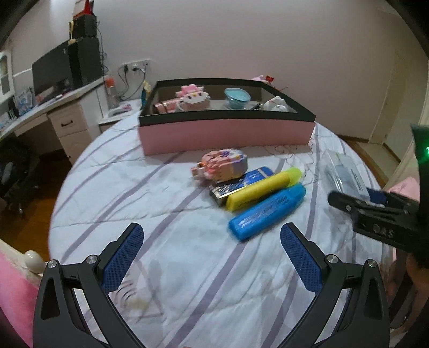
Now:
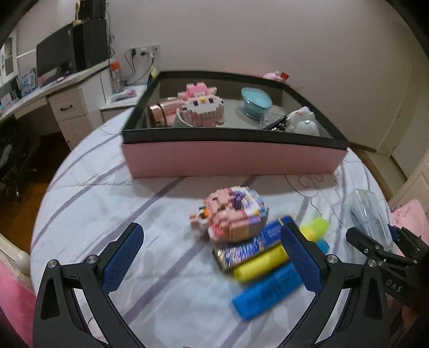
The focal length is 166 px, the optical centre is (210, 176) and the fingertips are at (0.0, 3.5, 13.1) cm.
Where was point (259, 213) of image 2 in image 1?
[239, 157]
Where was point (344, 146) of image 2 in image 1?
[311, 118]
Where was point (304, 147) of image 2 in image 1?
[273, 120]
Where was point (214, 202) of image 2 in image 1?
[207, 157]
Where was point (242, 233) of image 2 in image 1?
[228, 170]
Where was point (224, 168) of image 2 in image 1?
[214, 141]
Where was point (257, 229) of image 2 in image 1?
[240, 169]
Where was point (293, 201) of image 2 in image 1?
[271, 161]
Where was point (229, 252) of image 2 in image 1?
[221, 187]
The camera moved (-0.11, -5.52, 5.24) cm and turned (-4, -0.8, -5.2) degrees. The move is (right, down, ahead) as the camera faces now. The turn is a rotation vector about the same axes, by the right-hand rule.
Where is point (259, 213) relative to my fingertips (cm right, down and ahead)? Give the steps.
In image 1: (239, 157)
Lens distortion: small
With the camera's turn undone = (239, 157) rotated by (4, 0.8, 5.2) degrees = (244, 148)
Disparity in y = 148 - 213 = -65 px
Pixels from centre = 148 - 176 = -28 px
Depth = (focal length × move down - pixels from centre × move ahead) / disparity = (166 × (-5.52) - (-28) × 5.24) / (-65) = (-916.32 - (-146.72)) / (-65) = -769.6 / (-65) = 11.8 cm
Right of the camera ≈ 3.7 cm
Down from the camera ≈ 2.8 cm
From the fingertips = (right, down, depth) - fingertips = (3.7, 2.8, 11.8) - (0.0, 3.5, 13.1) = (3.7, -0.7, -1.3) cm
Between the fingers? maybe
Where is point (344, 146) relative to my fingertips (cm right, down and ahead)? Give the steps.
In image 1: (311, 118)
Lens distortion: too large to triangulate
Estimated depth ≈ 16.5 cm
Right of the camera ≈ 18.0 cm
Down from the camera ≈ -4.0 cm
From the fingertips = (right, down, depth) - fingertips = (18.0, -4.0, 16.5) - (0.0, 3.5, 13.1) = (18.0, -7.5, 3.4) cm
Between the fingers? no
